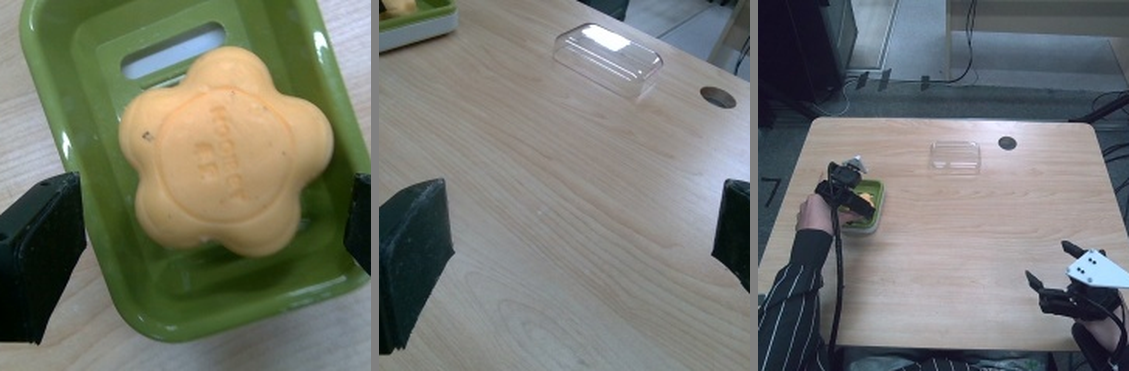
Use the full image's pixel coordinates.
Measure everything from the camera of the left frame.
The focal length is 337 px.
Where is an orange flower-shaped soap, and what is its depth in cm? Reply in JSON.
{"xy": [225, 152], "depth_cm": 9.4}
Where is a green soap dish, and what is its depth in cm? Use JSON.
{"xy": [85, 99], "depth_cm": 13.4}
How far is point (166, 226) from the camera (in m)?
0.099
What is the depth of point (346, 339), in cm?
14.0
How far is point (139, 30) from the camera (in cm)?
13.8
